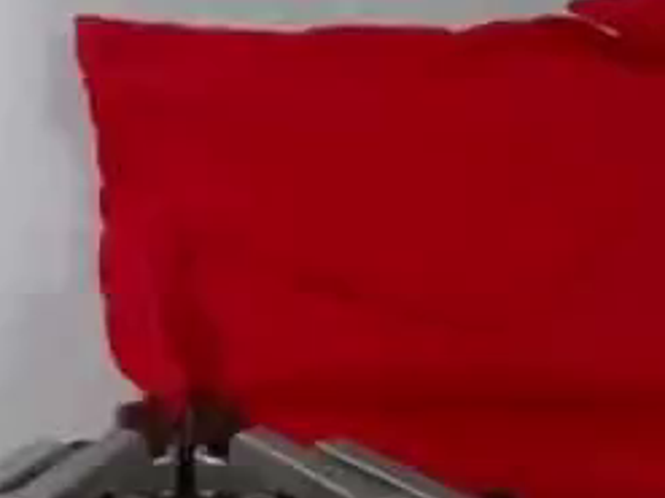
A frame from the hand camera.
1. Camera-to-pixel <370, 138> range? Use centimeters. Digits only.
40.7
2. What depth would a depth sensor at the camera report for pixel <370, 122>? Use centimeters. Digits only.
42.1
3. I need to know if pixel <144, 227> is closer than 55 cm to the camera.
yep
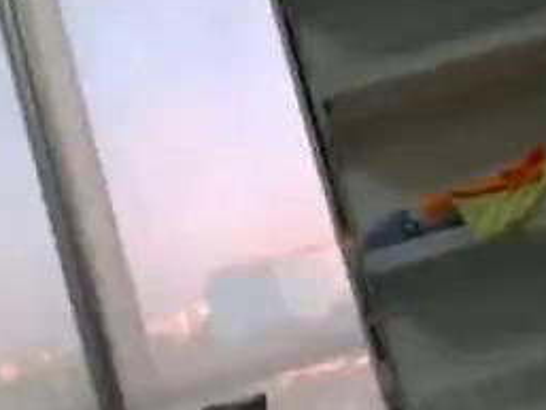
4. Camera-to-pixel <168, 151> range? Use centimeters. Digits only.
191.2
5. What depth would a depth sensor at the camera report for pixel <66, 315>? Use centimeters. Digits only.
190.4
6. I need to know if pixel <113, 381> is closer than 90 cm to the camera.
nope
